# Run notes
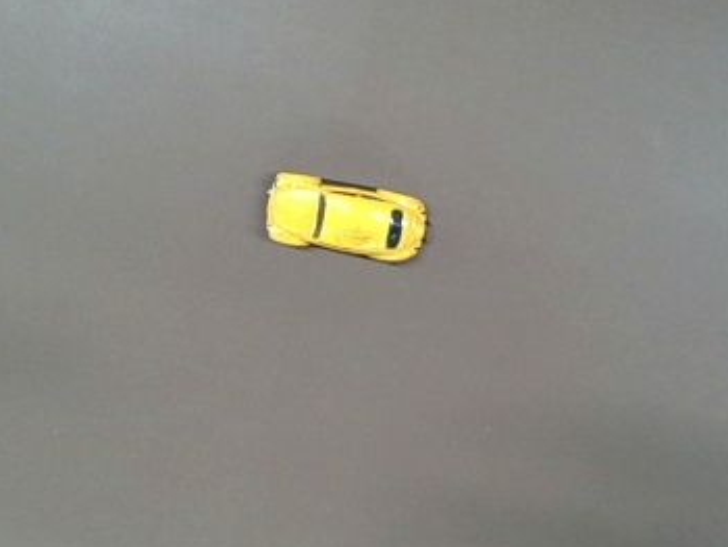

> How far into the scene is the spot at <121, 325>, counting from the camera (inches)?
approx. 22.7 inches
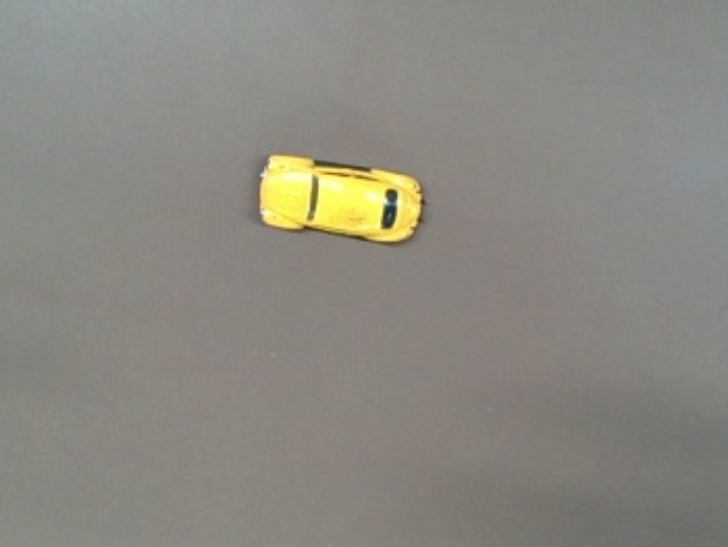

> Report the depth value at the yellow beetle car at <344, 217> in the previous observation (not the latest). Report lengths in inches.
approx. 20.7 inches
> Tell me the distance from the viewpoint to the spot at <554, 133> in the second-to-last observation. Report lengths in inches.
approx. 21.6 inches
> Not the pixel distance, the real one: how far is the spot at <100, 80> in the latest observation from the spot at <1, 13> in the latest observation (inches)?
approx. 3.2 inches
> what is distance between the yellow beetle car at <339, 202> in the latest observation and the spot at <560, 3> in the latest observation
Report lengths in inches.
approx. 7.6 inches
